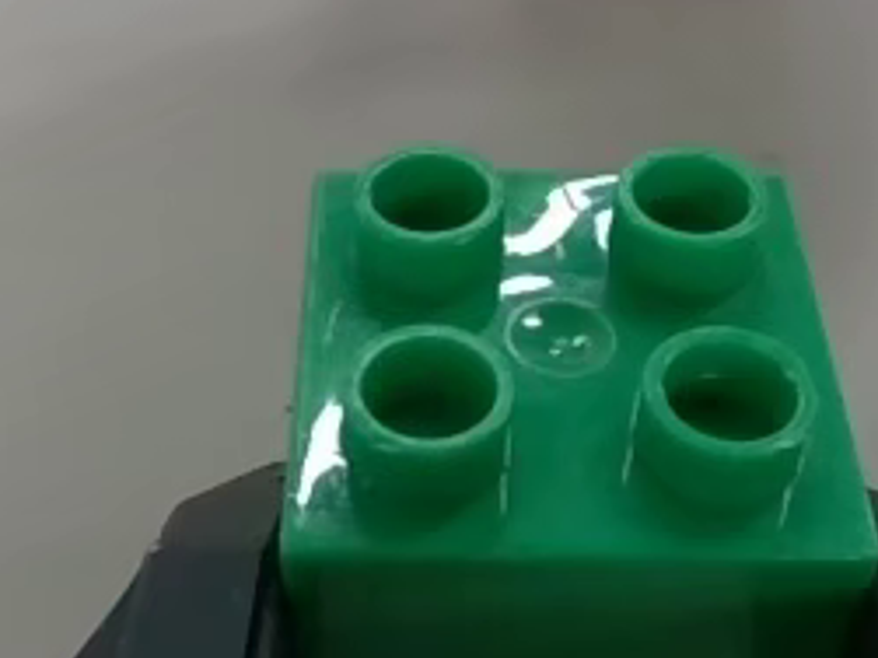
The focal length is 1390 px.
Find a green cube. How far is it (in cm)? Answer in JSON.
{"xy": [582, 516], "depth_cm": 7.7}
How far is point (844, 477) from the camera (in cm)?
7.9
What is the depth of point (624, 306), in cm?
8.7
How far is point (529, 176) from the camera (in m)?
0.097
